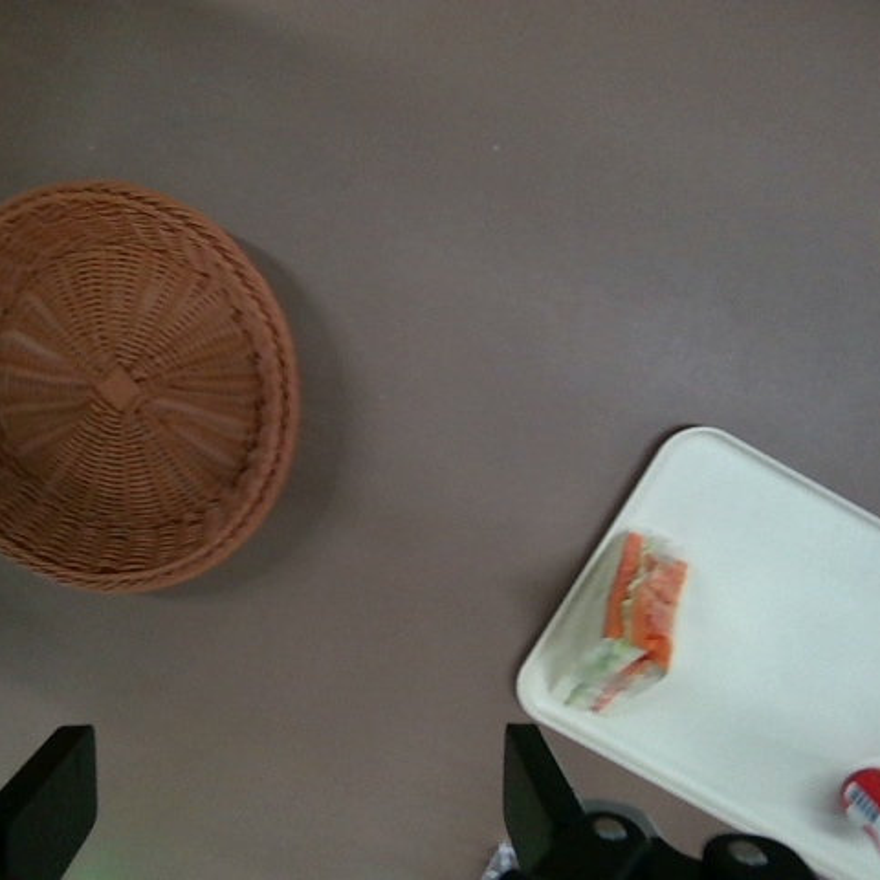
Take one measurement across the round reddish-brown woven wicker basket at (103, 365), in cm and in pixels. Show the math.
True span ≈ 28.9 cm
Edge pixels: (11, 200), (197, 572)
Span in pixels = √((197 - 11)² + (572 - 200)²) = 416 px
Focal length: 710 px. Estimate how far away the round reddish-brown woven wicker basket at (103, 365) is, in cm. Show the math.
Depth = focal length · true span / span in pixels = 710 · 28.9 / 416 = 49.3 cm
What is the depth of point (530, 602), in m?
0.550
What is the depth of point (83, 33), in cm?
51.2
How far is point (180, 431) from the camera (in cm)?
53.6
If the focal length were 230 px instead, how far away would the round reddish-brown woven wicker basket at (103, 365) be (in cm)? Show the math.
Depth = focal length · true span / span in pixels = 230 · 28.9 / 416 = 16.0 cm
